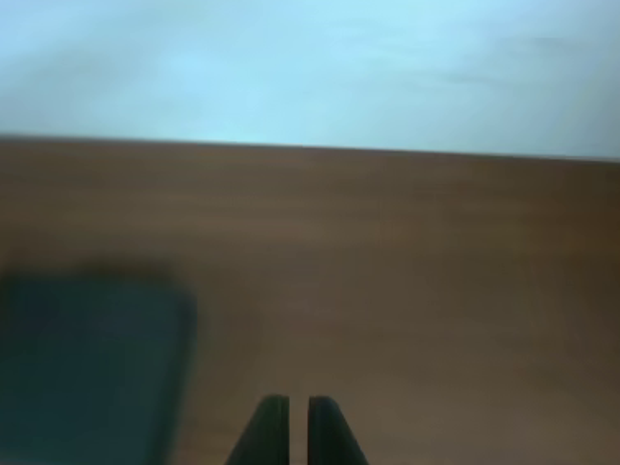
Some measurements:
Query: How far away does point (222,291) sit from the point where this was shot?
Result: 62.8 cm
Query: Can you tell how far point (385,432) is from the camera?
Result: 54.7 cm
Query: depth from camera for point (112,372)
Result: 49.8 cm
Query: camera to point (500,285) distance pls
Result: 63.3 cm
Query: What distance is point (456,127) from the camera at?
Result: 69.3 cm
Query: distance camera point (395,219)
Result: 67.9 cm
